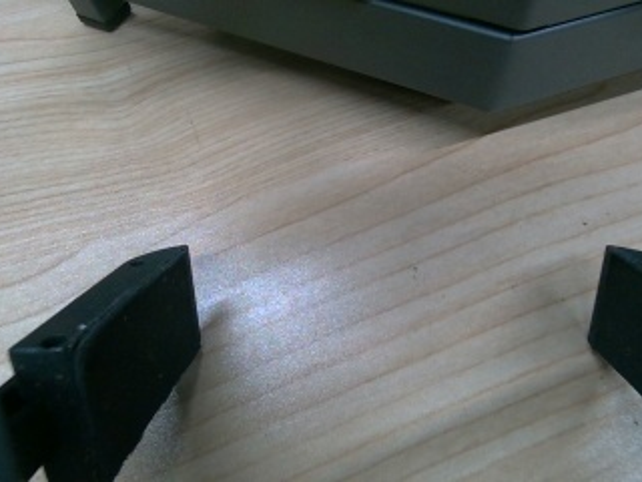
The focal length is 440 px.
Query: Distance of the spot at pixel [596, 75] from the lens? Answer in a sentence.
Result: I'd say 10.2 centimetres.
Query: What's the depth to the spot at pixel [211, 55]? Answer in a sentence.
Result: It's roughly 14.4 centimetres from the lens.
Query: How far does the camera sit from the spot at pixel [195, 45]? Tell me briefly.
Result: 14.6 centimetres, roughly.
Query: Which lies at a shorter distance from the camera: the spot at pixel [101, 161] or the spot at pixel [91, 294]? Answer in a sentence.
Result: The spot at pixel [91, 294] is closer to the camera.
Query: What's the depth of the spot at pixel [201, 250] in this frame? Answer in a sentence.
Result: I'd say 11.2 centimetres.
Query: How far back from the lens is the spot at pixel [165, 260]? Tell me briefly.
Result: Somewhere near 8.2 centimetres.
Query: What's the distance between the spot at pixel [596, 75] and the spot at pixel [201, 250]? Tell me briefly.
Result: Estimated: 10.7 centimetres.
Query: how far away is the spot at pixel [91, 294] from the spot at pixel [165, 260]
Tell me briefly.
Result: Somewhere around 1.4 centimetres.
